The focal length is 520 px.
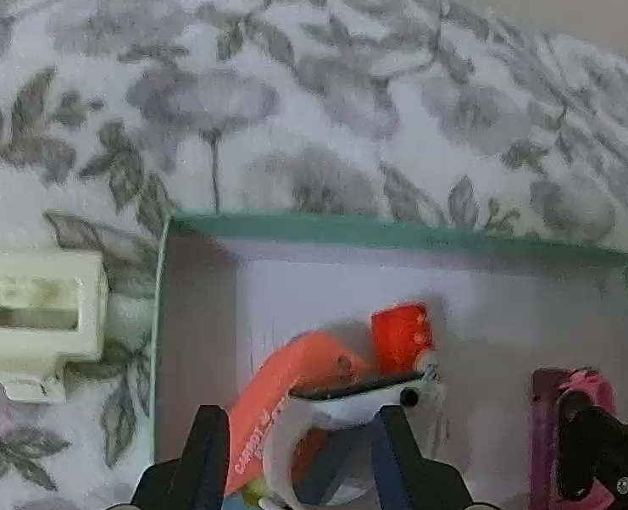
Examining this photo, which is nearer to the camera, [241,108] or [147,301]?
[147,301]

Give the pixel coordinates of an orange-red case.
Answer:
[272, 408]

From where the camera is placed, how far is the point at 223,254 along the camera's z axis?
0.201m

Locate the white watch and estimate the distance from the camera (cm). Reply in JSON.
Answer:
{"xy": [341, 444], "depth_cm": 16.5}

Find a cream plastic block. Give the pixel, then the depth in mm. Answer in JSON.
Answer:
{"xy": [32, 313], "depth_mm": 175}

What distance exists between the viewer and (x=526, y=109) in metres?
0.311

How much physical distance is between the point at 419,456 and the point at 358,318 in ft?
0.371

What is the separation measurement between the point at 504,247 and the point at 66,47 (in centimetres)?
23.9

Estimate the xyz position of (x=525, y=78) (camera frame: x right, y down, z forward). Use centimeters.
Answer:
(14.7, -12.5, 32.8)

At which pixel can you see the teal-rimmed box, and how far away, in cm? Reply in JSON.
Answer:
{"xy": [399, 233], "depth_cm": 20.5}

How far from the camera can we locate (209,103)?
0.241 metres

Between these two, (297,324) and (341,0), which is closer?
(297,324)

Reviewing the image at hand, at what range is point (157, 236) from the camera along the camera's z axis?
0.205 metres

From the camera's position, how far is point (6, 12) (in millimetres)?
238

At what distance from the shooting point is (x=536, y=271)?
0.241 metres

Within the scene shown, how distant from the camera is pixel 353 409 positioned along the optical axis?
5.42 inches

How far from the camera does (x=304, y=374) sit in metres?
0.171

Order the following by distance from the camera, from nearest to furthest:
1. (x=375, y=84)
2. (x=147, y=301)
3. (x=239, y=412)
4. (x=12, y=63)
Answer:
(x=239, y=412) → (x=147, y=301) → (x=12, y=63) → (x=375, y=84)

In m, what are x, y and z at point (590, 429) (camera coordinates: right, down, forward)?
(0.096, 0.059, 0.155)

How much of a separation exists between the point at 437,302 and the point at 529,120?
0.523ft

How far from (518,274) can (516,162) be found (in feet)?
0.259
